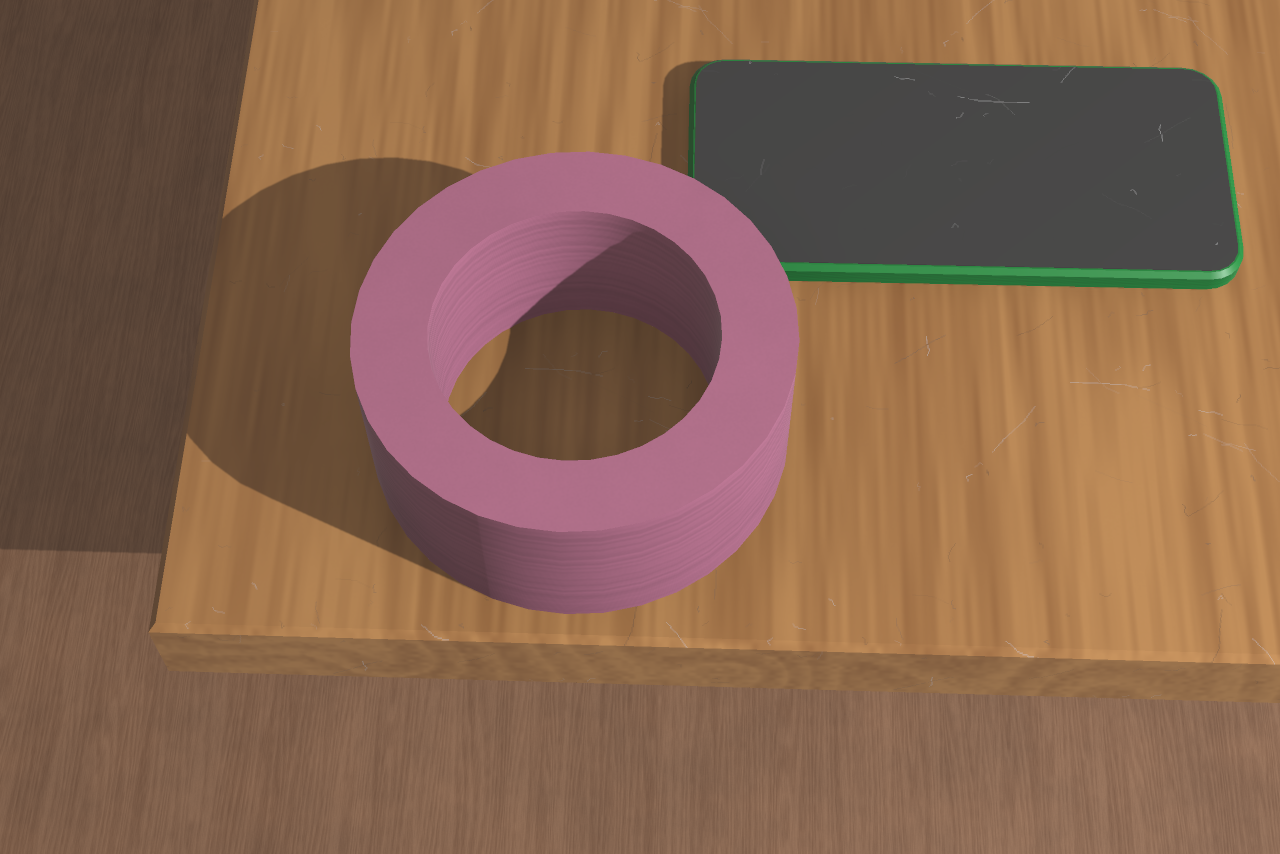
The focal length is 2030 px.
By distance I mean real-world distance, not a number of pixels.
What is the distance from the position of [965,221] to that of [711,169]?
76 millimetres

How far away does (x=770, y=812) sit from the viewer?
4.082ft

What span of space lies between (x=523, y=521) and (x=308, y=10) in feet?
0.736

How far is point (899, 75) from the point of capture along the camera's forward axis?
615 mm

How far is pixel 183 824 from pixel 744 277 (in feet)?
2.707

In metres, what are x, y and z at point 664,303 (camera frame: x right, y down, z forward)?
(0.007, -0.034, 0.566)

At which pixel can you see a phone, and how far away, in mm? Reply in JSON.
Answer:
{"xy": [973, 171], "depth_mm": 597}

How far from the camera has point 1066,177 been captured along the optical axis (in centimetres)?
59.5

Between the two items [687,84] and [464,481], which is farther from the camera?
[687,84]

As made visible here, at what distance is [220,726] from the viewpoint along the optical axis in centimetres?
127.4

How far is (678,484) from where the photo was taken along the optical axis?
500 mm

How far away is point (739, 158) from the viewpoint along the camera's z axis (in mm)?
599

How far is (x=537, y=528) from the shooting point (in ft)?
1.623

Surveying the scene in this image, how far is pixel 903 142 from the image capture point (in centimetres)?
60.2

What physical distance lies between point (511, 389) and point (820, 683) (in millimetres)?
118

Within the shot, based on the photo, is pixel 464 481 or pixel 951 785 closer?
pixel 464 481

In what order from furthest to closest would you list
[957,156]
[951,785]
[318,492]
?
[951,785]
[957,156]
[318,492]

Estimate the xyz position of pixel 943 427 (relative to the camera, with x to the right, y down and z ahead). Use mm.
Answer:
(84, 0, 563)
